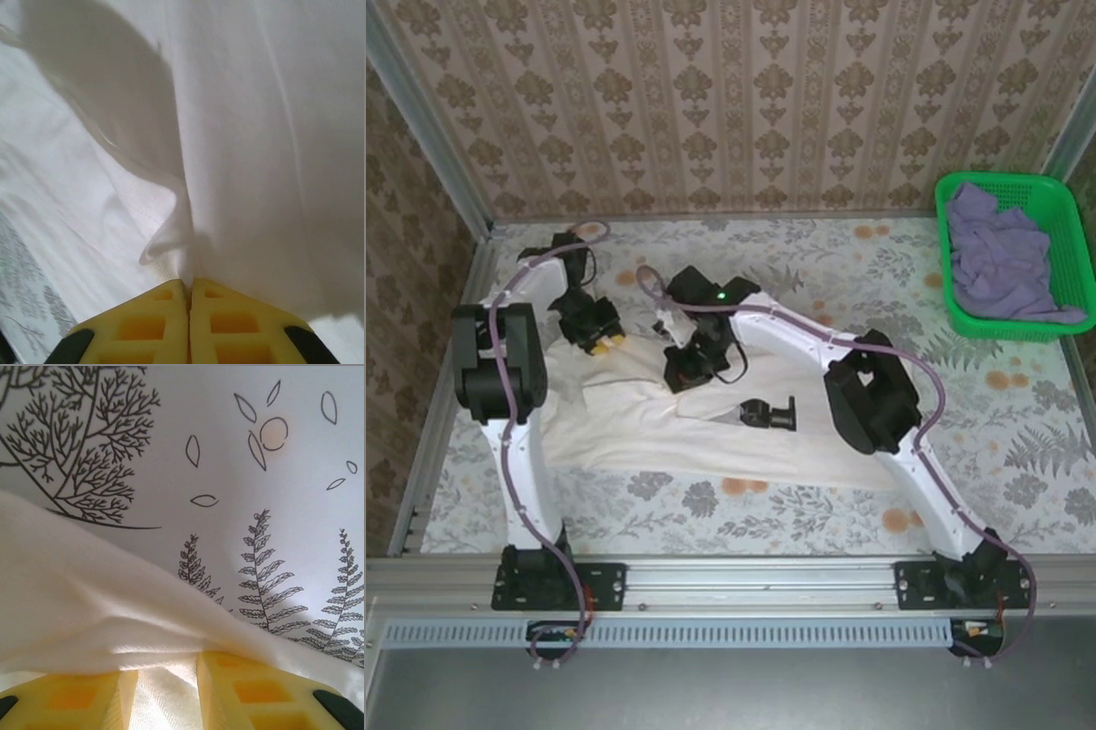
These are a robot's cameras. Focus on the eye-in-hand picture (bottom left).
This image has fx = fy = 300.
* **fingertip distance (the cream-white soft cloth t-shirt at (x=26, y=597)):** 4.7 centimeters
